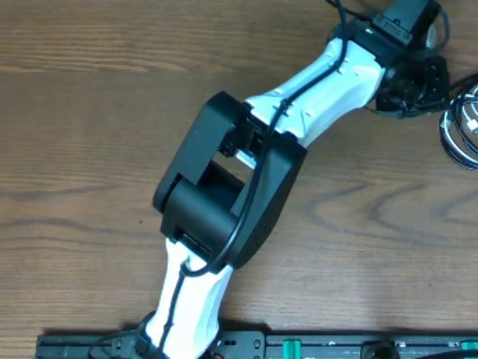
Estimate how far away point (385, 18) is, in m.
0.72
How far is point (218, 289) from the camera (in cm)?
61.8
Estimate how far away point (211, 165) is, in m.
0.55
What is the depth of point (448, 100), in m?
0.80
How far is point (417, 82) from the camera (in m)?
0.79
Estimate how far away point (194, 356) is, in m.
0.67
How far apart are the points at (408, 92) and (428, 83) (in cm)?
4.1
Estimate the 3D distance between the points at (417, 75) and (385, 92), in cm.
4.8
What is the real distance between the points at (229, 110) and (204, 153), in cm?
4.0
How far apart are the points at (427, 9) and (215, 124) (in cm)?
33.2
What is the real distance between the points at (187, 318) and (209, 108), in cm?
23.0
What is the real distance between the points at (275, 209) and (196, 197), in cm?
6.6
